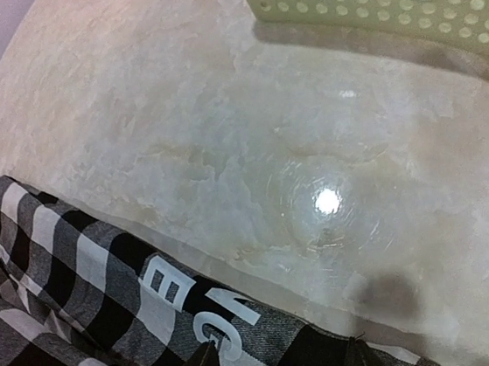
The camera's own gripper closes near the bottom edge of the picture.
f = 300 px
How far forward is the cloth seen at 140,307, measured from the fingertips along where the gripper points (cm)? Tell me briefly.
About 7.3 cm along the axis.
I want to know the distance between the gripper fingertips and the basket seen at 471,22. [cm] Tell me briefly.
Roughly 21.5 cm.
How should I move, left or right, to get my gripper in line with the cloth seen at 140,307? Tell me briefly.
My answer: left.
